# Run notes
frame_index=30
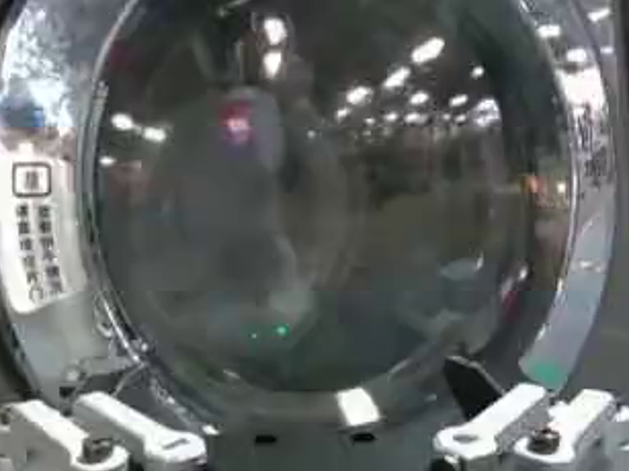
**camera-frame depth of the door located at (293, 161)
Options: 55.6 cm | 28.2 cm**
55.6 cm

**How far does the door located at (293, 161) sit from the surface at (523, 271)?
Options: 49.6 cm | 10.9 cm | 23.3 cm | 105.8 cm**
23.3 cm

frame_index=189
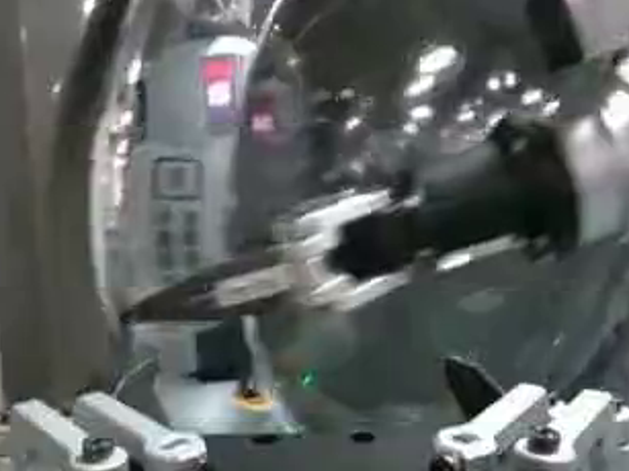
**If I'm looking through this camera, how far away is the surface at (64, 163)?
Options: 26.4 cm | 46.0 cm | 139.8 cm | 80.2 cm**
46.0 cm

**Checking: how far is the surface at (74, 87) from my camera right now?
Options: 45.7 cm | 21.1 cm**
45.7 cm

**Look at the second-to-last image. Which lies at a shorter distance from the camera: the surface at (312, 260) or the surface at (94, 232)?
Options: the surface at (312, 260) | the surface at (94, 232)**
the surface at (94, 232)

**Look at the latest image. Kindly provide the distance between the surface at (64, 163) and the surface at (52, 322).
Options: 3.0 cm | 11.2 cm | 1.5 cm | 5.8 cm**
11.2 cm

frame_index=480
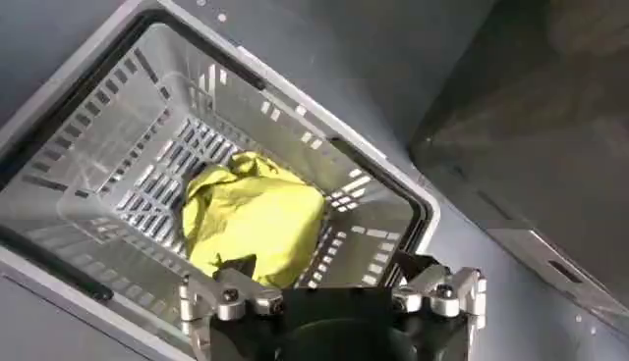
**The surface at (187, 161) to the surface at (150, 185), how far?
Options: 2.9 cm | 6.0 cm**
6.0 cm

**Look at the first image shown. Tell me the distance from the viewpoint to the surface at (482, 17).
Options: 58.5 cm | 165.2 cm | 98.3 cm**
58.5 cm

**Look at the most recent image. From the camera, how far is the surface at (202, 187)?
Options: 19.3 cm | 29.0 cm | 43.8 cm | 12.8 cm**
43.8 cm

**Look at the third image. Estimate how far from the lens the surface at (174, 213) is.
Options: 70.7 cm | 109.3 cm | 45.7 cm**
45.7 cm

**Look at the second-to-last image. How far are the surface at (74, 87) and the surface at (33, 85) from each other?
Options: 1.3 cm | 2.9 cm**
2.9 cm

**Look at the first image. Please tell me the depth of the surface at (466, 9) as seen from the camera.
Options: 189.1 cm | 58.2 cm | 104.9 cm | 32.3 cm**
58.2 cm

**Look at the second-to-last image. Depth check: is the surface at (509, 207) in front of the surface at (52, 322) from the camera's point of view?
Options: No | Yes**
Yes

